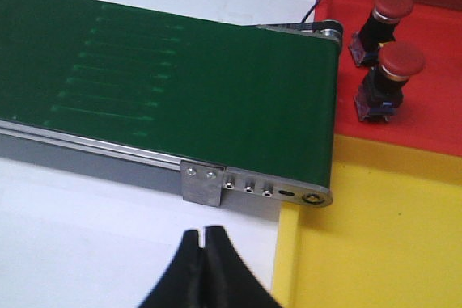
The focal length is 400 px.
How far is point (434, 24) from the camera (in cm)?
47.2
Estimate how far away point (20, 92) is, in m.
0.33
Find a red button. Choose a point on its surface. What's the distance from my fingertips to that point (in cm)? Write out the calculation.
Where the fingertips would meet: at (210, 260), depth: about 11.7 cm
Red button: at (394, 4), depth: about 38.0 cm
Forward = object depth - fingertip depth = 38.0 - 11.7 = 26.3 cm
Right of the fingertips: about 18.0 cm
Down from the fingertips: about -17.0 cm
Total distance = sqrt(forward^2 + right^2 + down^2) = sqrt(26.3^2 + 18.0^2 + (-17.0)^2) = 36.1 cm
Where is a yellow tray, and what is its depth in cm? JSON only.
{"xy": [369, 264], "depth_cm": 32.7}
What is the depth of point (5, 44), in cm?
35.2
